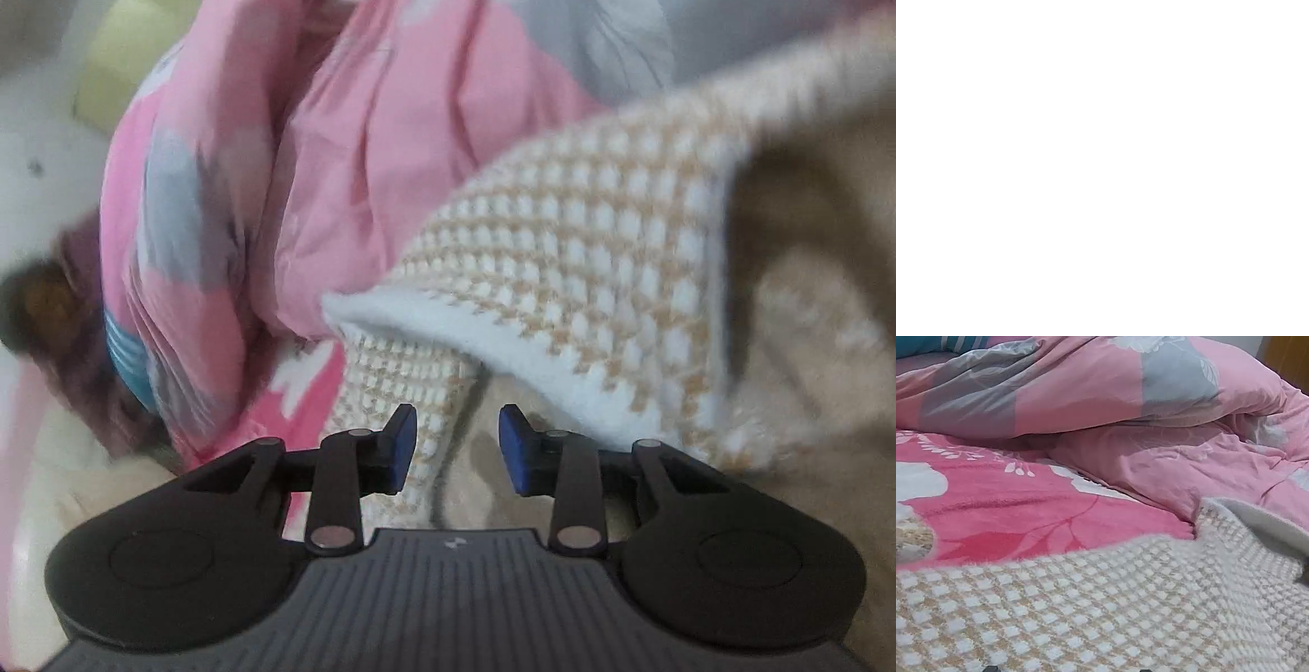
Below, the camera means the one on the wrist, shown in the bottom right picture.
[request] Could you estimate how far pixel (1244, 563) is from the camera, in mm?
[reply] 390
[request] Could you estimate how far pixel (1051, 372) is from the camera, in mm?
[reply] 501
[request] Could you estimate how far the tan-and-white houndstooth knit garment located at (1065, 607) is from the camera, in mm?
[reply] 209
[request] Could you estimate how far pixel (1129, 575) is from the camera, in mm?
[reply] 273
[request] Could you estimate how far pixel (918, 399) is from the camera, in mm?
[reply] 462
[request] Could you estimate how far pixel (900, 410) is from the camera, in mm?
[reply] 463
